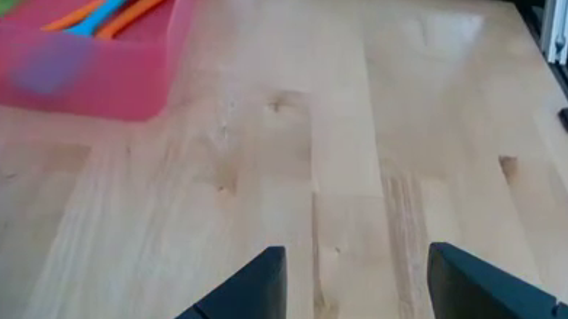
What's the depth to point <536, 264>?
0.279 m

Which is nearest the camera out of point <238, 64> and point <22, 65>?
Point <22, 65>

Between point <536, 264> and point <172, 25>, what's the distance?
0.274 m

